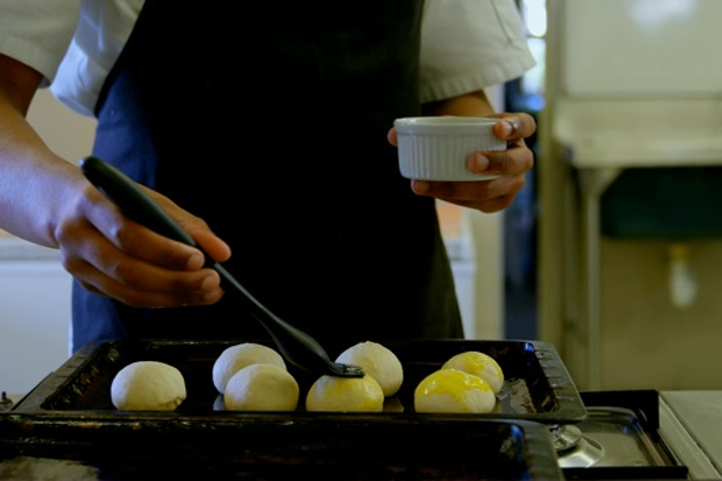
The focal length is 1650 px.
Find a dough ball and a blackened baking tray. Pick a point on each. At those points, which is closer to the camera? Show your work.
Dough ball: at (454, 393), depth: about 117.6 cm
Blackened baking tray: at (420, 360), depth: about 133.7 cm
Compare the depths: 117.6 < 133.7
Closer to the camera: dough ball
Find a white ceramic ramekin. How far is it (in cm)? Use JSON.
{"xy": [443, 146], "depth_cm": 135.8}
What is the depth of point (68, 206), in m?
1.21
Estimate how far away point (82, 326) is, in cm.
157.0
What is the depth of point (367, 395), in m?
1.20
